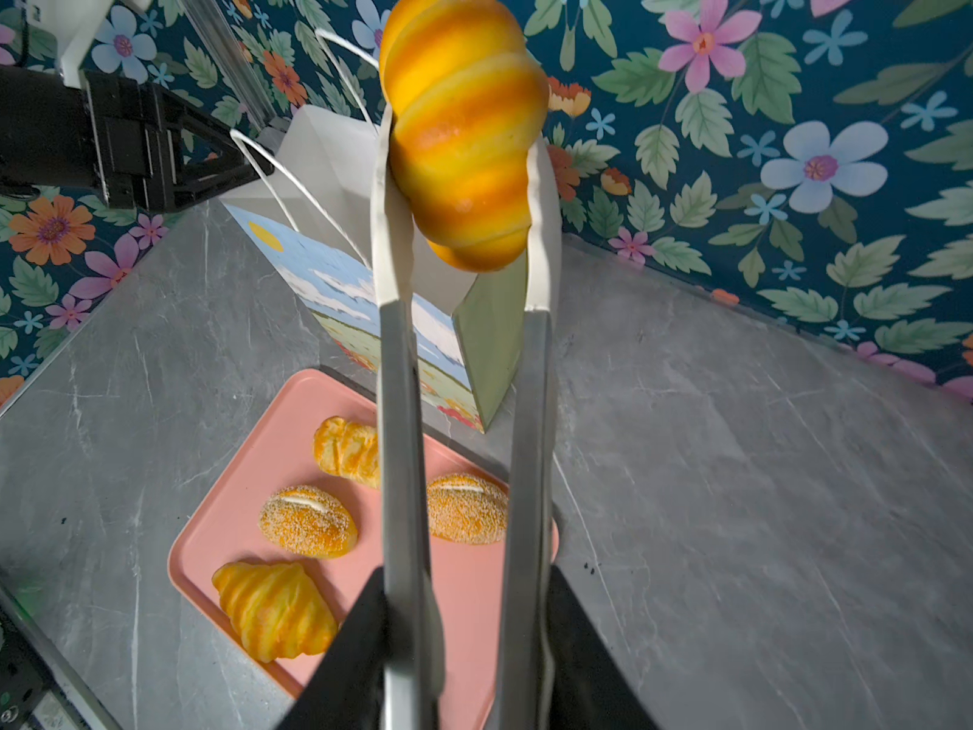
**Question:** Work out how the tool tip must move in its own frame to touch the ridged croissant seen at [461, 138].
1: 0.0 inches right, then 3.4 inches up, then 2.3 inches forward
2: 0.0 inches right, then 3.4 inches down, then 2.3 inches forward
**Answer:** 1

